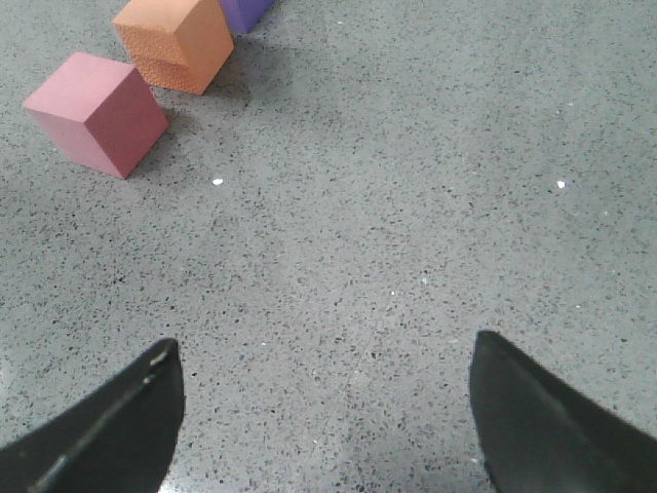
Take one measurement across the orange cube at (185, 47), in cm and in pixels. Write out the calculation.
Physical span ≈ 8.7 cm
Edge pixels: (125, 47), (233, 47)
Span in pixels = 233 - 125 = 108 px
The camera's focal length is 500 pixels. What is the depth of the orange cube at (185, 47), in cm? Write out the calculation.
Distance = focal length × physical span / span in pixels = 500 × 8.7 / 108 = 40.3 cm
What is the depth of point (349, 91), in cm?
40.3
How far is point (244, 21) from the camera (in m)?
0.451
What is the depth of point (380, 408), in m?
0.268
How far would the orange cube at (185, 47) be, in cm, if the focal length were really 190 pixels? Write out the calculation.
Distance = focal length × physical span / span in pixels = 190 × 8.7 / 108 = 15.3 cm
